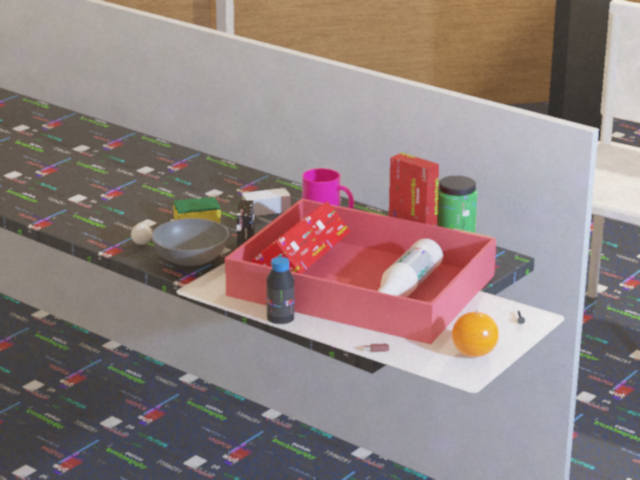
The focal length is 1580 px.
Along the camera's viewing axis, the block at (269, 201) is 3.16 m out.
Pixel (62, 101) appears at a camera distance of 3.99 m.
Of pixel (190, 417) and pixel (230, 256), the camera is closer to pixel (230, 256).
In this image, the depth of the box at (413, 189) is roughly 2.95 m.
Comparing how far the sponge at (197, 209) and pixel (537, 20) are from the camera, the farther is pixel (537, 20).
